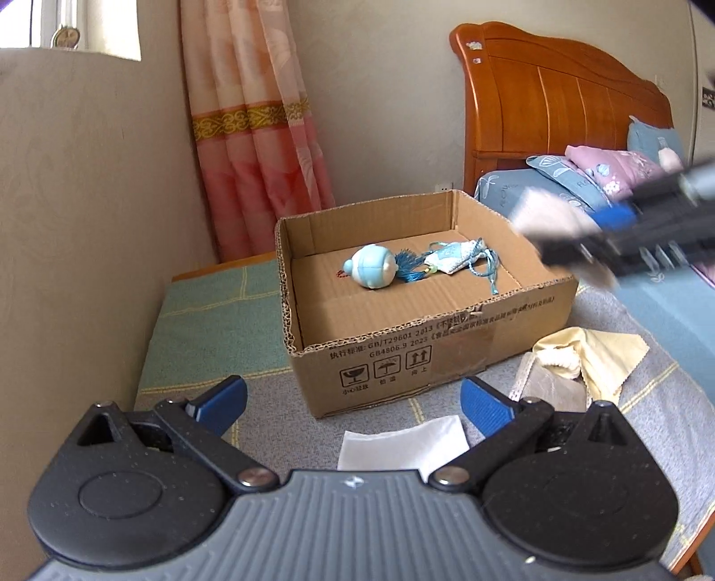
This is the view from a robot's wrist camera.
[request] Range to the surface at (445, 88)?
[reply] roughly 108.9 cm
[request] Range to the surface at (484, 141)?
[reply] roughly 106.1 cm
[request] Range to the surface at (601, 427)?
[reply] roughly 7.5 cm
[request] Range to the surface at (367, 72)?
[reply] roughly 101.0 cm
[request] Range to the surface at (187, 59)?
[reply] roughly 56.5 cm
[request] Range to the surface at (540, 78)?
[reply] roughly 98.5 cm
